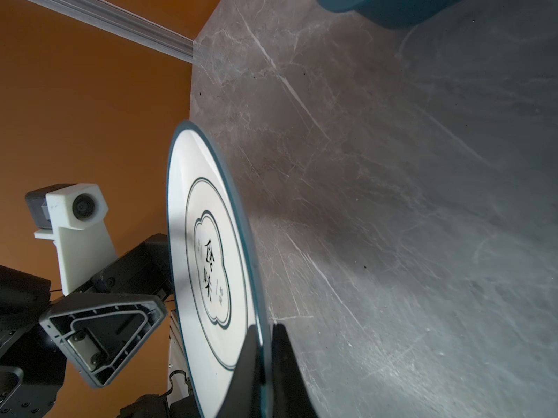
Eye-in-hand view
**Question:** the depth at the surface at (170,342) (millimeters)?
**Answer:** 698

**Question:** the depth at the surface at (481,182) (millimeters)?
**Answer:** 149

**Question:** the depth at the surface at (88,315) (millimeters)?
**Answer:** 153

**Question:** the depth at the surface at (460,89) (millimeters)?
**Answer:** 158

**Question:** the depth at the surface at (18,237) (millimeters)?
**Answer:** 481

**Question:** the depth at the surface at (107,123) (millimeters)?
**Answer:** 557

